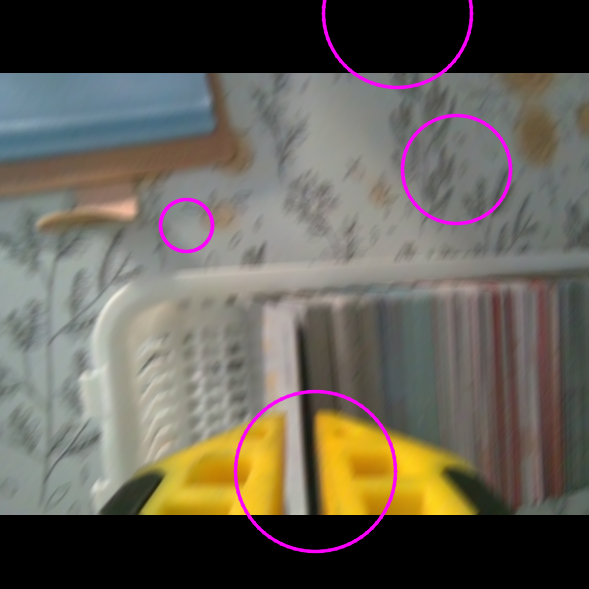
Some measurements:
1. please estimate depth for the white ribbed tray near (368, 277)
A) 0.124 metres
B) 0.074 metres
A)
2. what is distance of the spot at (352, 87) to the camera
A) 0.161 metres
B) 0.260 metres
A)
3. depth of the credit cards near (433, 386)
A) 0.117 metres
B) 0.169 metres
A)
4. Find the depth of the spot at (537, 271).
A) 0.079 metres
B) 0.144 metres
B)
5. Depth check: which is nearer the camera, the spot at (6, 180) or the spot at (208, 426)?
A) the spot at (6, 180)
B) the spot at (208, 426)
A)
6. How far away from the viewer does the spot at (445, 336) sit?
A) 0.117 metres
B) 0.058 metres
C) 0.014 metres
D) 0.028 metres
A)
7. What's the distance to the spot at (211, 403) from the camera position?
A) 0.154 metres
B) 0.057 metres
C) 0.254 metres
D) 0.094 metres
A)
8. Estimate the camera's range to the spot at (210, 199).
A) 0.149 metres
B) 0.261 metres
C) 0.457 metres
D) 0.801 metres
A)
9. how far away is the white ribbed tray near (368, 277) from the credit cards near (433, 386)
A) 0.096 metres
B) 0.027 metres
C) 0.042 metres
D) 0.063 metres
C)
